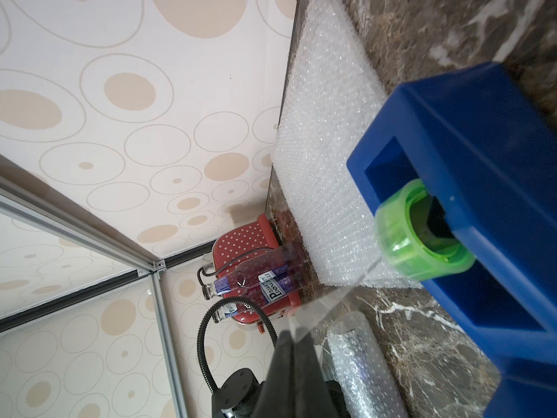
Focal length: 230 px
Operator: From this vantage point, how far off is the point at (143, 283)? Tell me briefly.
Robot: In camera coordinates, the point at (143, 283) has a depth of 34.5 in.
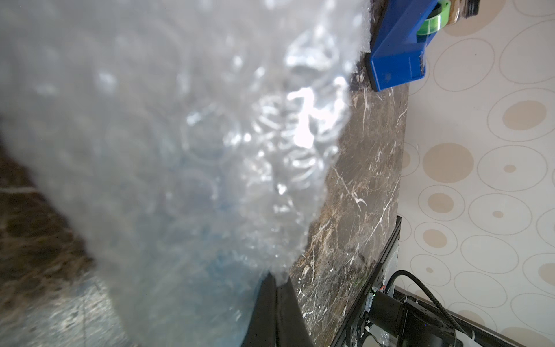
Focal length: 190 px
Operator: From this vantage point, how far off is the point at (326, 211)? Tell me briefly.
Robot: In camera coordinates, the point at (326, 211) has a depth of 10.0 in.
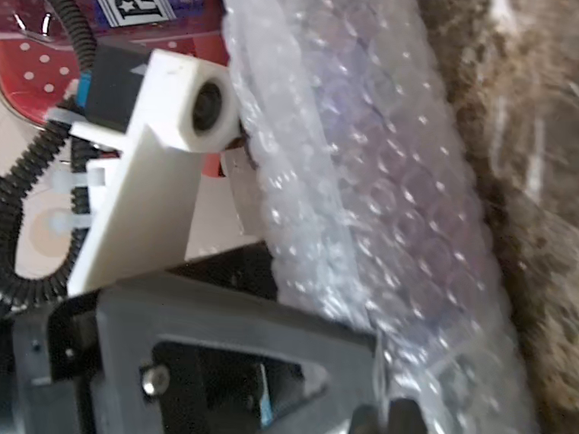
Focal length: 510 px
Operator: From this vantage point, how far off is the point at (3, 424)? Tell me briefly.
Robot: In camera coordinates, the point at (3, 424) has a depth of 8.3 in.
